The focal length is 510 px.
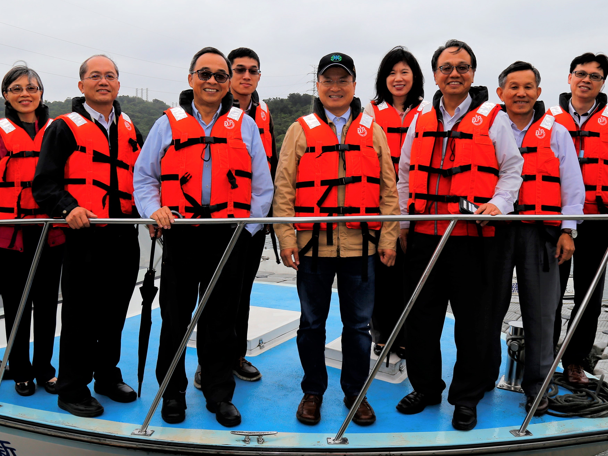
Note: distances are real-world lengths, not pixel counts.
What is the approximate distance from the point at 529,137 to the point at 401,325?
129 cm

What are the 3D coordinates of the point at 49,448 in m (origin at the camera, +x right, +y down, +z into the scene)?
(-1.18, 1.02, 2.30)

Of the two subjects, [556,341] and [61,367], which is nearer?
[61,367]

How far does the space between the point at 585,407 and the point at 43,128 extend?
3189 mm

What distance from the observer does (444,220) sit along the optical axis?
202 centimetres

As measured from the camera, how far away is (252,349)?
3281mm

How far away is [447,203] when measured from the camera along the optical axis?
8.00ft

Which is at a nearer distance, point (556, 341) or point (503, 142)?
point (503, 142)

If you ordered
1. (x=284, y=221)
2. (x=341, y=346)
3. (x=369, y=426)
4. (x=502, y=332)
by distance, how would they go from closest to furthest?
(x=284, y=221), (x=369, y=426), (x=341, y=346), (x=502, y=332)

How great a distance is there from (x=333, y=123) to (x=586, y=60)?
180cm

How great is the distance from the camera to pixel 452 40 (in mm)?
2493

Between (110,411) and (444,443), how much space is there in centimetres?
156

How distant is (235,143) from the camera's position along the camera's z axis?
2330mm

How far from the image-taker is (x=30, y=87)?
273cm

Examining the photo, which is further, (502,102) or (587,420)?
(502,102)

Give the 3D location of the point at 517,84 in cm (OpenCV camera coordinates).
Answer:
(109, -74, 265)

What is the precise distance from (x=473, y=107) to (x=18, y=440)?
2689mm

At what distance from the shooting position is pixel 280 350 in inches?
134

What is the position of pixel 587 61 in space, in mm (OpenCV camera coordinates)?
(1690, -997, 3115)

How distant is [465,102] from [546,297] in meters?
1.04

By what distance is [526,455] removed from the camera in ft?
7.49

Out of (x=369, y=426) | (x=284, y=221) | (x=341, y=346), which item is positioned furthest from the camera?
(x=341, y=346)

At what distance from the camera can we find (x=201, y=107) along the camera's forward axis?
238cm
